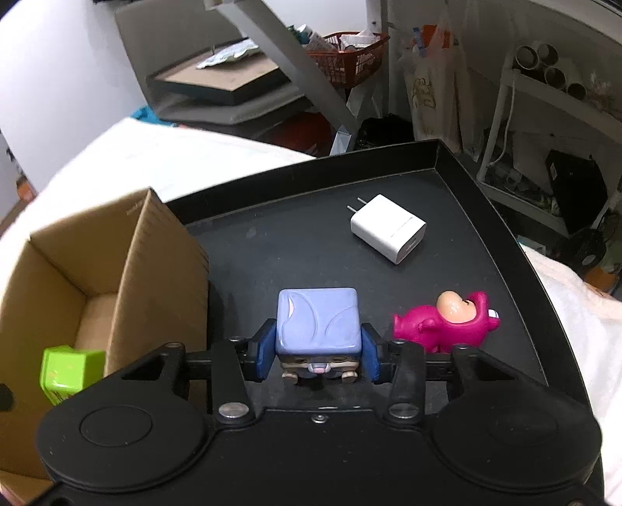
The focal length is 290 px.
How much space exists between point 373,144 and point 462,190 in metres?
0.44

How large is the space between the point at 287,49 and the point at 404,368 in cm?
44.5

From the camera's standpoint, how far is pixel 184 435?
0.04 meters

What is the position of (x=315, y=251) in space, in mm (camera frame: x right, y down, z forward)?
(-4, -4, 226)

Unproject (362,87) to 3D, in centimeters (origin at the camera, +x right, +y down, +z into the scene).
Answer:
(9.2, -37.2, 56.0)

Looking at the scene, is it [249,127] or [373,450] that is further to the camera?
[249,127]

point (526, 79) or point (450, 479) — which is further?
point (526, 79)

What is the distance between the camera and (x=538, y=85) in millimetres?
298

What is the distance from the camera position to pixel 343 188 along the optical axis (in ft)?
0.86

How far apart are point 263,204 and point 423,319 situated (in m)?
0.18

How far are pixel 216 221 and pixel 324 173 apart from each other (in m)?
0.11

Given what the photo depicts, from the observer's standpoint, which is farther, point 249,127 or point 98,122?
point 98,122

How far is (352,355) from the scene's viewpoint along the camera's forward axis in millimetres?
122

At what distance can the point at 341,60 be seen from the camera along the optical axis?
0.43 meters

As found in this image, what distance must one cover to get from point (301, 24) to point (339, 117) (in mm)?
398

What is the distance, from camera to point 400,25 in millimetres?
505

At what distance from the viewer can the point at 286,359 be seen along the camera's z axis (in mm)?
126

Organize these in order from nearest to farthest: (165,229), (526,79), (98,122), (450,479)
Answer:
1. (450,479)
2. (165,229)
3. (526,79)
4. (98,122)

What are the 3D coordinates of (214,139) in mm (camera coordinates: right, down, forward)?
(-146, -160, 359)

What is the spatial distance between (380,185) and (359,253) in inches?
3.11

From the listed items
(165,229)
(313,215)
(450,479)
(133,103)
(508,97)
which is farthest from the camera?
(133,103)

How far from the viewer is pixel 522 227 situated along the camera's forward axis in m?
0.55

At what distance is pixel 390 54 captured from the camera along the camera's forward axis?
0.57 meters
